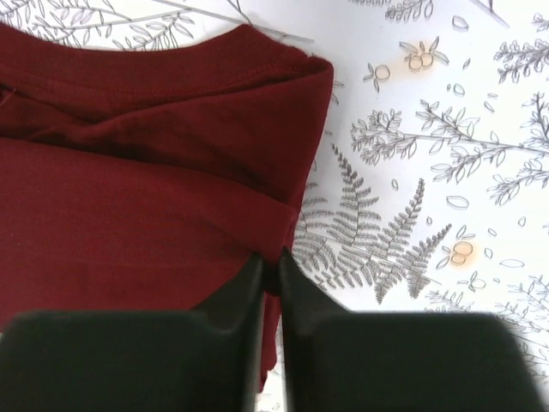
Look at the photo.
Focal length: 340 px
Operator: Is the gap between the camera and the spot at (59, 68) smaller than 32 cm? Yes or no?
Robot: yes
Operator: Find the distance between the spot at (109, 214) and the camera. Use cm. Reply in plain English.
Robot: It's about 16.7 cm away.
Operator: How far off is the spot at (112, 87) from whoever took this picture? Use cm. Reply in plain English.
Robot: Maybe 15.2 cm.
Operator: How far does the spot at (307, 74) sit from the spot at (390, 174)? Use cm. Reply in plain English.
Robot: Around 5.9 cm.
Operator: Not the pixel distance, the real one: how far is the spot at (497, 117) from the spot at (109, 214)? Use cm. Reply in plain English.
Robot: I'd say 17.9 cm.
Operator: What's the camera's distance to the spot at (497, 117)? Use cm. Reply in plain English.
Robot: Roughly 13.4 cm.
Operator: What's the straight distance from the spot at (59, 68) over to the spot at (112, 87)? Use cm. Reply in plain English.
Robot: Around 2.9 cm.
